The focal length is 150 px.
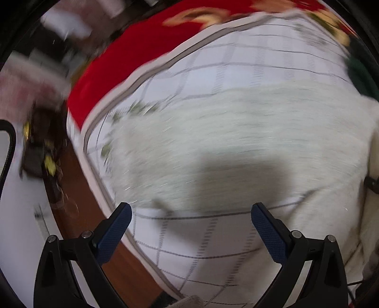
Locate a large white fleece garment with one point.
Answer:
(236, 132)

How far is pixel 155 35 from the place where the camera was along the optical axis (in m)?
0.27

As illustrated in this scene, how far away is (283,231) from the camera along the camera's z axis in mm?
69

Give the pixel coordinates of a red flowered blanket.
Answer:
[132, 54]

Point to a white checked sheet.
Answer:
[236,52]
